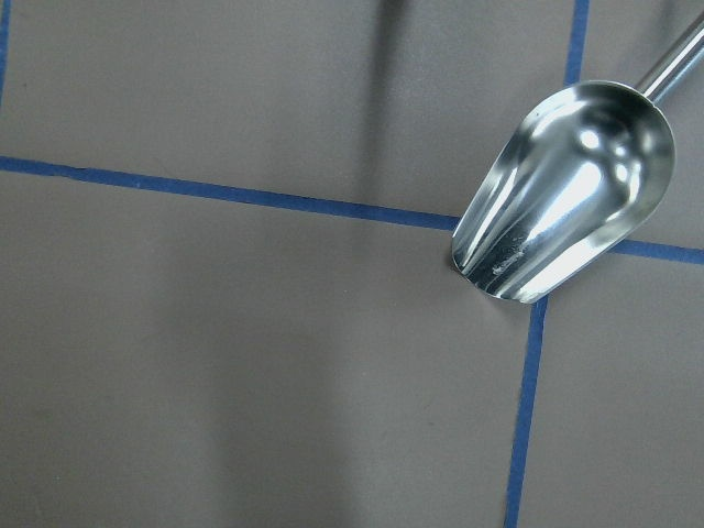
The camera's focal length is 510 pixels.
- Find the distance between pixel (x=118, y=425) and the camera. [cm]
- ~35.7 centimetres.
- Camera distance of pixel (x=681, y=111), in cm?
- ~34.5 centimetres.
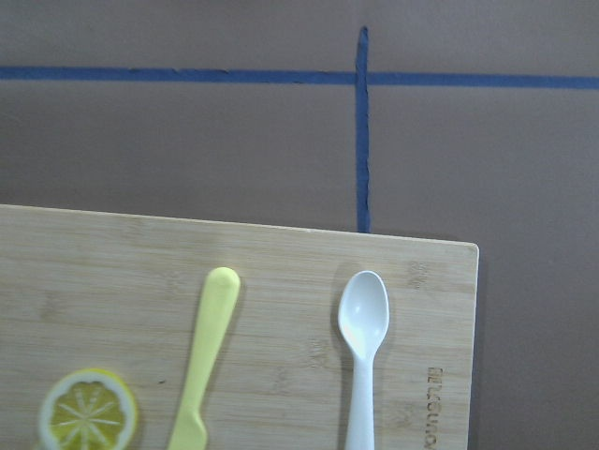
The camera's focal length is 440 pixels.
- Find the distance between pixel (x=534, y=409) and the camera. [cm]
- ~31.1 centimetres.
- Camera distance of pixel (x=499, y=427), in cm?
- ~30.8 centimetres.
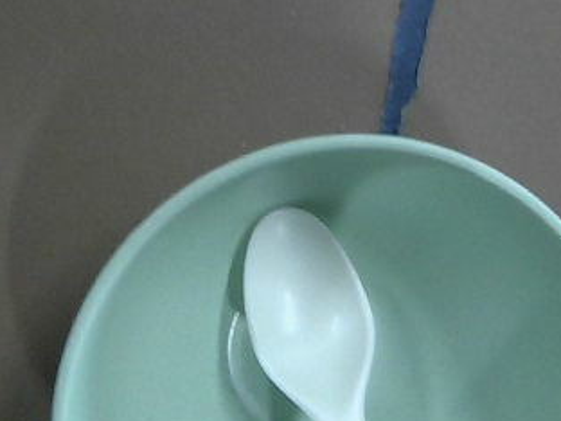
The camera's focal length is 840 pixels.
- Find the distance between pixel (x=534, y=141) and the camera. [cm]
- ~24.4 centimetres.
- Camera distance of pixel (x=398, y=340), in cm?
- ~24.1 centimetres.
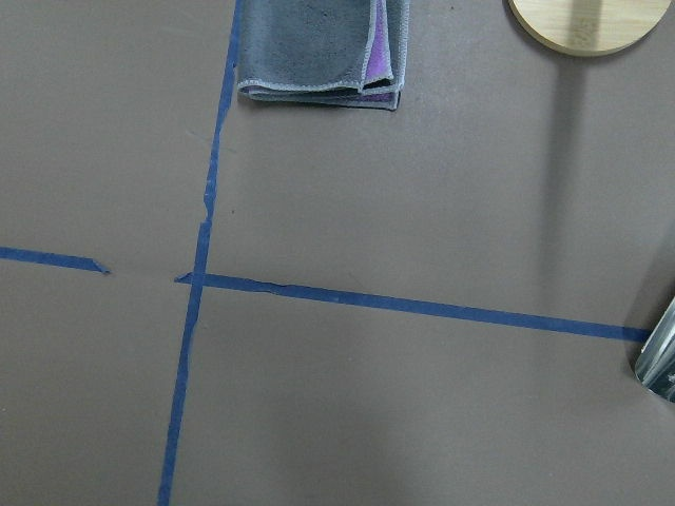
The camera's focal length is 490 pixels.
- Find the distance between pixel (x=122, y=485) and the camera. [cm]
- ~38.4 centimetres.
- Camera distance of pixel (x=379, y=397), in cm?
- ~37.6 centimetres.
